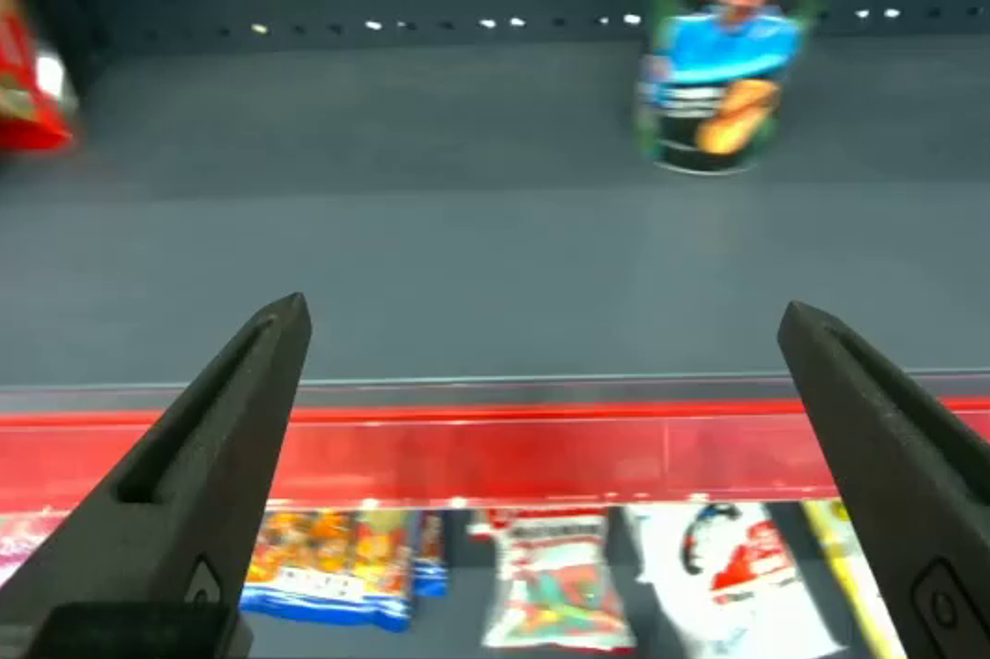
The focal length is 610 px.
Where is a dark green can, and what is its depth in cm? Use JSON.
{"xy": [717, 84], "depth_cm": 23.7}
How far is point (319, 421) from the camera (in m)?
0.18
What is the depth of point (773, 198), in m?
0.24
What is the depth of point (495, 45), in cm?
34.2
